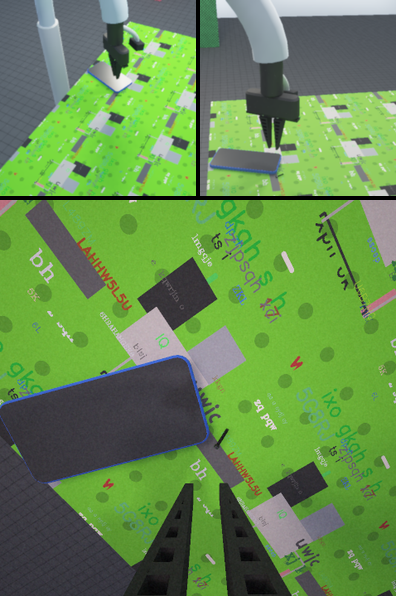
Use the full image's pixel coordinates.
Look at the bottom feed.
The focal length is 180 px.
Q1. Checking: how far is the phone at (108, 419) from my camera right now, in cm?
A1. 15.5

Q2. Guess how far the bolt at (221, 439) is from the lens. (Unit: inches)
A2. 6.4

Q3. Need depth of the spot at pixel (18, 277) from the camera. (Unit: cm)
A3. 14.1

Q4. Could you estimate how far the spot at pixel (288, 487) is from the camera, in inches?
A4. 6.9

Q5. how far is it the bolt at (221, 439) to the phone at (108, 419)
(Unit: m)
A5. 0.097

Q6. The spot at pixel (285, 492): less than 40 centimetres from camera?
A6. Yes.

